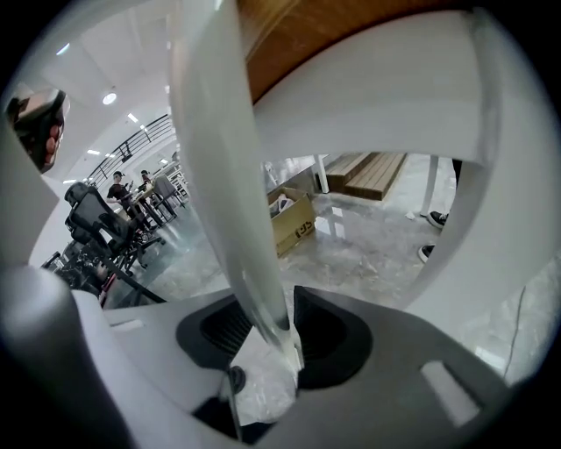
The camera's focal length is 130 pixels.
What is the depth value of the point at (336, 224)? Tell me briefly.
The depth of the point at (336, 224) is 94.8cm.
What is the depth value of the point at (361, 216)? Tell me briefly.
Measured from the camera, the point at (361, 216) is 91.2cm away.
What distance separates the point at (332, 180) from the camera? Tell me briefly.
The depth of the point at (332, 180) is 125.1cm.
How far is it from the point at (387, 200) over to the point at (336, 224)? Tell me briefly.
Measured in 3D, the distance from the point at (387, 200) to the point at (336, 224) is 51.1cm.
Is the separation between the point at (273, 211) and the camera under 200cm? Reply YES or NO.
YES
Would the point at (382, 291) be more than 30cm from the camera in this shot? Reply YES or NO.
YES
